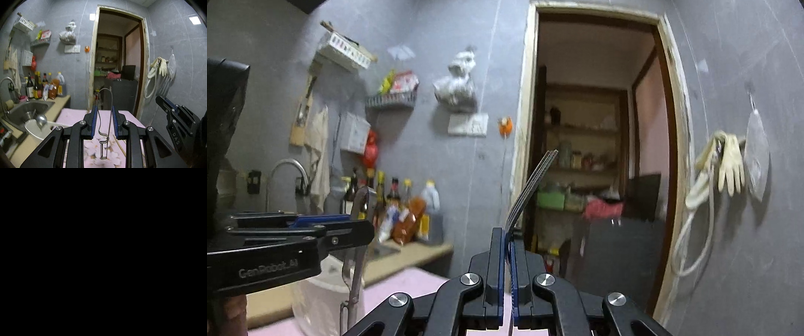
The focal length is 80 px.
The worktop at [57, 103] is at a depth of 57.1 centimetres.
The spot at [121, 63] sits deeper in the scene than the spot at [168, 57], by 140.3 centimetres.
The distance between the lens and the spot at [51, 57] is 69.8 centimetres.
From the lens, the bottles at [37, 86] is about 56.0 centimetres away.
The range from the camera to the spot at [120, 69] is 207.2 centimetres.
